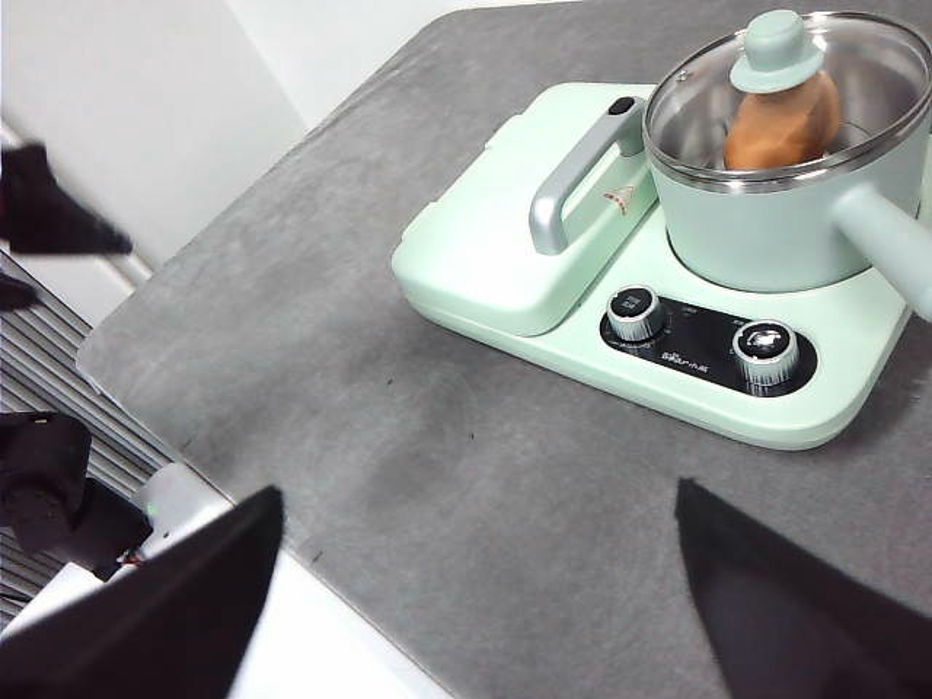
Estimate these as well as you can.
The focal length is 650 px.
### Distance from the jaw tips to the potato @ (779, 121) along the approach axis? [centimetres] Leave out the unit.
29.3

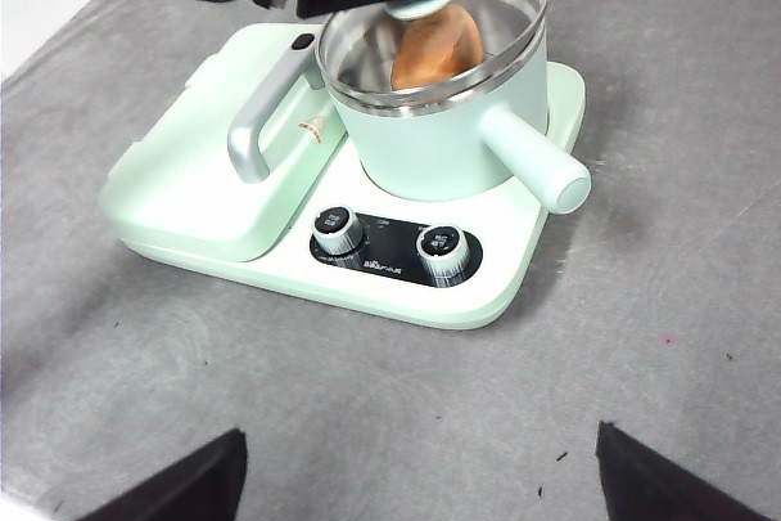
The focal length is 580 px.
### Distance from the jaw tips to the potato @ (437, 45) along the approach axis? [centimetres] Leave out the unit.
31.8

